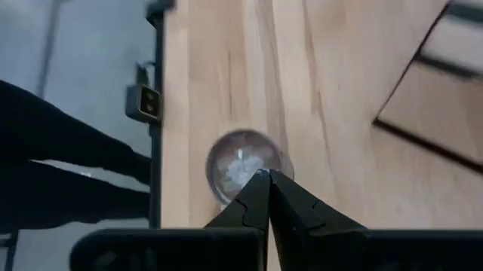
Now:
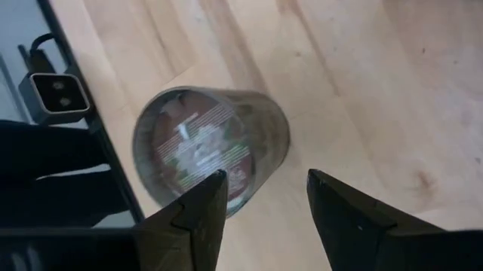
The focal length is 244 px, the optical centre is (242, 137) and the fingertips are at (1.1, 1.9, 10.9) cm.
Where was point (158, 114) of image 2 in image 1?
[228, 140]
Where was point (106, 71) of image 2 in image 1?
[182, 99]
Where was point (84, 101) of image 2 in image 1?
[158, 112]
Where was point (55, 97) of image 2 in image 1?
[146, 103]
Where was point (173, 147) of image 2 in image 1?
[228, 161]
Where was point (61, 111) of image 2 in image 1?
[145, 113]
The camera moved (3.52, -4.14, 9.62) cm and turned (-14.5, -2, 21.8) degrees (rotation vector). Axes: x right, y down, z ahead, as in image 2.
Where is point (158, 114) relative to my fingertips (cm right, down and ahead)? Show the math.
Same point in image 1: (228, 140)
Lens distortion: small
Without the rotation = (228, 140) rotated by (14.5, 2, -21.8) degrees = (226, 82)
Shift in x = 226 − 158 = 68 px
Pixels from centre = 226 − 242 = -16 px
Depth = (focal length × move right − pixels from centre × move ahead) ÷ shift = (244 × 3.52 − (-16) × 9.62) ÷ 68 = (858.88 − (-153.92)) ÷ 68 = 1012.8 ÷ 68 = 14.9 cm
Right of the camera = (x − centre x) × depth ÷ focal length = (158 − 242) × 14.9 ÷ 244 = -5.1 cm
Down from the camera = (y − centre y) × depth ÷ focal length = (114 − 137) × 14.9 ÷ 244 = -1.4 cm
Offset = (right, down, depth) − fingertips = (-5.1, -1.4, 14.9) − (1.1, 1.9, 10.9) = (-6.2, -3.3, 4.0) cm
Between the fingers? no
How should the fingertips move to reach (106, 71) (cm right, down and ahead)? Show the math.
Same point in image 1: (182, 99)
Lens distortion: small
Without the rotation = (182, 99) rotated by (14.5, 2, -21.8) degrees = (165, 60)
Shift in x = 165 − 106 = 59 px
Pixels from centre = 165 − 242 = -77 px
Depth = (focal length × move right − pixels from centre × move ahead) ÷ shift = (244 × 3.52 − (-77) × 9.62) ÷ 59 = (858.88 − (-740.74)) ÷ 59 = 1599.62 ÷ 59 = 27.1 cm
Right of the camera ≈ -15.3 cm
Down from the camera ≈ -7.4 cm
Offset = (right, down, depth) − fingertips = (-15.3, -7.4, 27.1) − (1.1, 1.9, 10.9) = (-16.4, -9.3, 16.2) cm
Between the fingers? no
